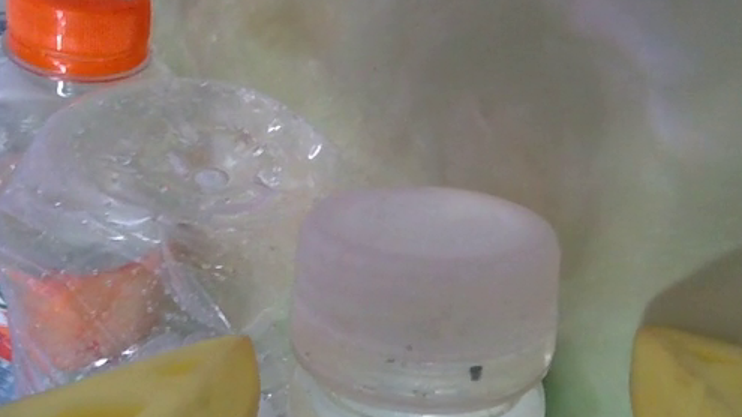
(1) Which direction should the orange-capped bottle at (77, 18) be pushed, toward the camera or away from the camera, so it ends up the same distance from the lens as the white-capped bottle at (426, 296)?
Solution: toward the camera
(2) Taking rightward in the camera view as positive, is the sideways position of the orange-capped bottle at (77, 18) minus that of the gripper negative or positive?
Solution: negative
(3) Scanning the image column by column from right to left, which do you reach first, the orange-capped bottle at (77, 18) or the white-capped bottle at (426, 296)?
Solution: the white-capped bottle
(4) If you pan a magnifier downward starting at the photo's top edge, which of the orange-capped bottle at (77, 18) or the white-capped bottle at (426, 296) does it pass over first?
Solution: the orange-capped bottle
